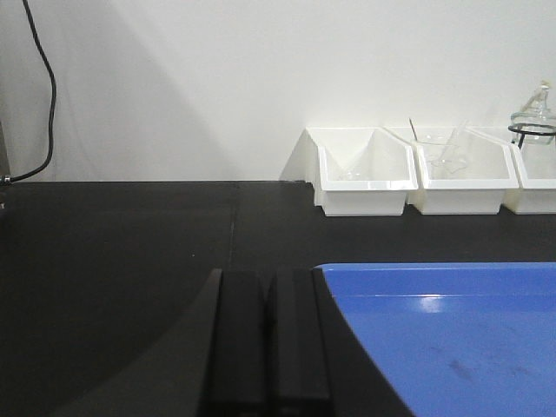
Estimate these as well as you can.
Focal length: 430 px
Identify the one closer to the camera: the point at [543, 154] or the point at [147, 348]. Format: JSON -> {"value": "point at [147, 348]"}
Work out how far the point at [209, 403] is from the camera's viewpoint. [inches] Roughly is fine. Format: JSON -> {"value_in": 3}
I want to know how far the point at [538, 127] is from the camera. [inches] Roughly is fine. Format: JSON -> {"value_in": 29}
Depth estimate for the point at [447, 127], please. [inches] Roughly is fine. Format: JSON -> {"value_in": 35}
Let me know the depth of the point at [373, 28]. [inches] Roughly is fine. Format: JSON -> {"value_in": 32}
